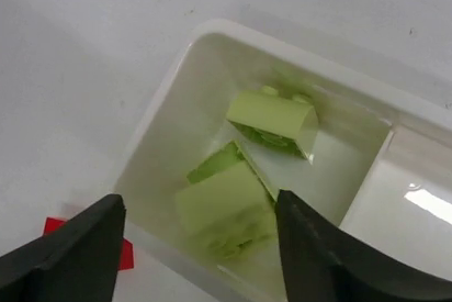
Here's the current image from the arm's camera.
How far does the hand need to go straight ahead to be even with the white tray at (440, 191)? Tell me briefly.
Answer:
About 28mm along the axis.
Right or left: which way to slide the gripper toward the white tray? Tell me briefly.
Answer:
Confirmed: right.
